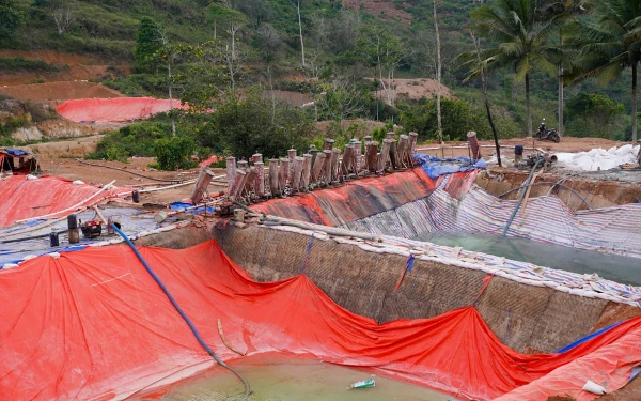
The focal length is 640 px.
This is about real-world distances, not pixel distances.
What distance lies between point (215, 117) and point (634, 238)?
11913mm

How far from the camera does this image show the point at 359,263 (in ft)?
31.3

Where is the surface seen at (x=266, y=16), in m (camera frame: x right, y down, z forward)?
(-4.37, -14.89, 52.00)

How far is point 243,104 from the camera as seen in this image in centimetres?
1866

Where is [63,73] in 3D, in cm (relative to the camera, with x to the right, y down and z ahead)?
(-1571, -778, 3925)

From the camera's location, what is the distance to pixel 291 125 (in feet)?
63.5

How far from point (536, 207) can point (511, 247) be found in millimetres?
1335

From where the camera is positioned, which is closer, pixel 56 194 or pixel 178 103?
pixel 56 194

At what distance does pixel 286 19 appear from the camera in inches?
2084

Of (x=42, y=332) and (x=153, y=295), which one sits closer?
(x=42, y=332)

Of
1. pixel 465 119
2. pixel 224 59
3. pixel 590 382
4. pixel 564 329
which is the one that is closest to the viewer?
pixel 590 382

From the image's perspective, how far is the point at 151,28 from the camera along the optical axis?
37.7 metres

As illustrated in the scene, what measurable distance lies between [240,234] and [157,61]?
98.1ft

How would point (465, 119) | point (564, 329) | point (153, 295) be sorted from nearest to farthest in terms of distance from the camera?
point (564, 329) → point (153, 295) → point (465, 119)

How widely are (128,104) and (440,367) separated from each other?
99.9 ft

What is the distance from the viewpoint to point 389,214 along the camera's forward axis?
1436 centimetres

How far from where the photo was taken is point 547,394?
5.59 m

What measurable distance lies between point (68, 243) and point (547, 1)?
17978 millimetres

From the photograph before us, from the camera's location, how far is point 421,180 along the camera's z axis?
16.1 m

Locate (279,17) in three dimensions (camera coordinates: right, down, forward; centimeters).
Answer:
(-339, -1507, 5294)

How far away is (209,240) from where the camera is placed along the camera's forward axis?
35.3ft

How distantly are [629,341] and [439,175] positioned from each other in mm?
9859

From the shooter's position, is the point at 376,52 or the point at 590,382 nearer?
the point at 590,382
